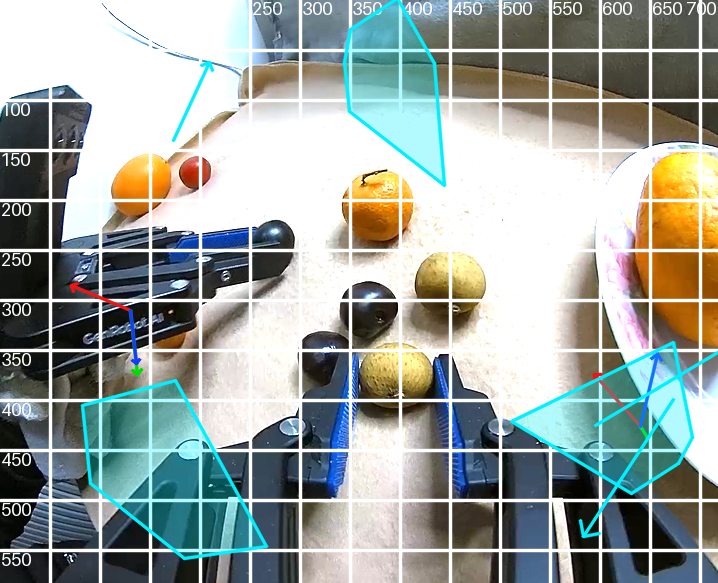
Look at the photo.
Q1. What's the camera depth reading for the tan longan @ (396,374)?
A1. Its depth is about 11.3cm.

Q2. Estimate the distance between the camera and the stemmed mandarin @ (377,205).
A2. I'd say 15.5cm.

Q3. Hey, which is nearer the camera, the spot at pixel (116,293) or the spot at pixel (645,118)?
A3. the spot at pixel (116,293)

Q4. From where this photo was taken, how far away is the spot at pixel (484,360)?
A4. The spot at pixel (484,360) sits about 12.4cm away.

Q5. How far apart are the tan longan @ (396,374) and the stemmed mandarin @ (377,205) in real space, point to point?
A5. Somewhere around 8.1cm.

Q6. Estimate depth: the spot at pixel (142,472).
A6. Looks like 14.1cm.

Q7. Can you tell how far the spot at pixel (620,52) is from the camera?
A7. Approximately 12.0cm.

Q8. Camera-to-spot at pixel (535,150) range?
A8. The camera is 17.2cm from the spot at pixel (535,150).

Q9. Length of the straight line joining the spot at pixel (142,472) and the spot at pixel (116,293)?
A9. About 11.2cm.

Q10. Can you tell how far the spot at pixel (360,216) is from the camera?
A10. Depth: 16.1cm.

